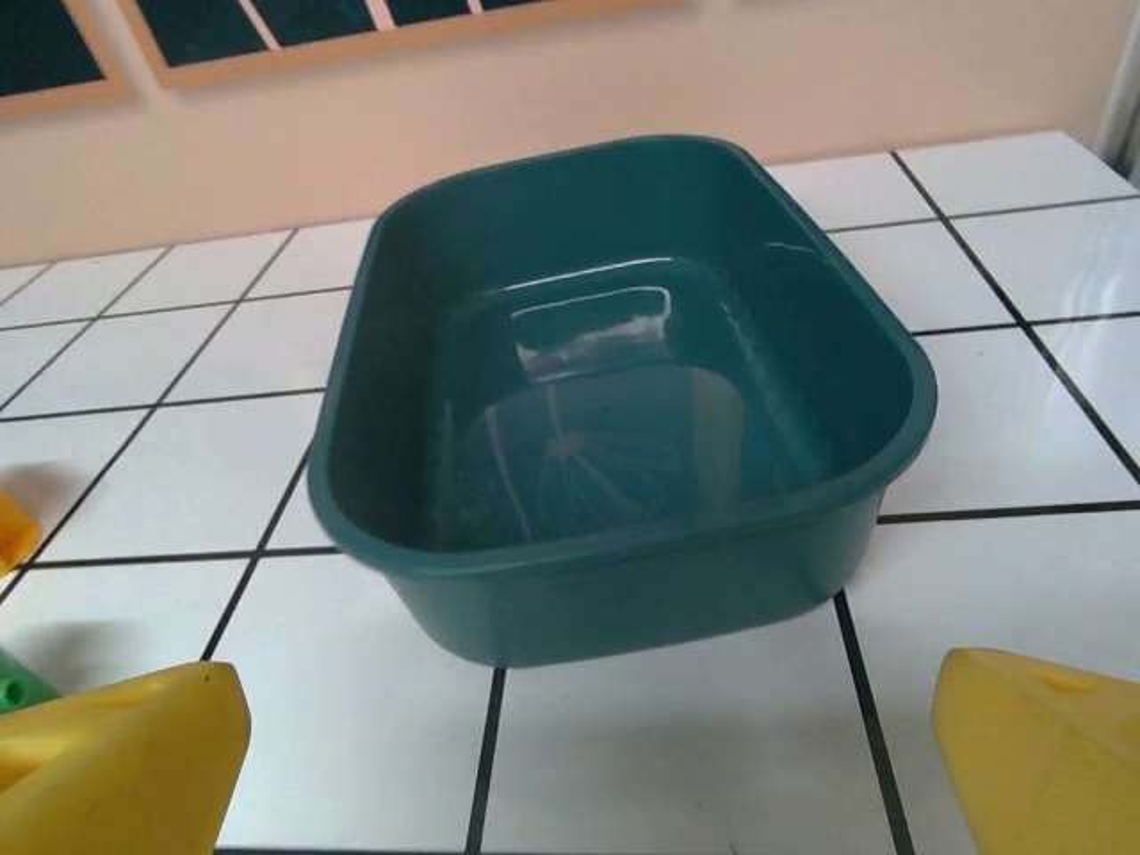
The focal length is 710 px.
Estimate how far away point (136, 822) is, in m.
0.072
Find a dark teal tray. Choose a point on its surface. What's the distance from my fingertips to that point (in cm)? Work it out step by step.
Where the fingertips would meet: pixel (585, 694), depth ≈ 9.3 cm
Dark teal tray: pixel (624, 414), depth ≈ 28.2 cm
Forward = object depth - fingertip depth = 28.2 - 9.3 = 18.9 cm
Right of the fingertips ≈ 2.0 cm
Down from the fingertips ≈ -4.3 cm
Total distance = sqrt(forward^2 + right^2 + down^2) = sqrt(18.9^2 + 2.0^2 + (-4.3)^2) = 19.5 cm
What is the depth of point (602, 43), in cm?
40.7
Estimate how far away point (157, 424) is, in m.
0.334
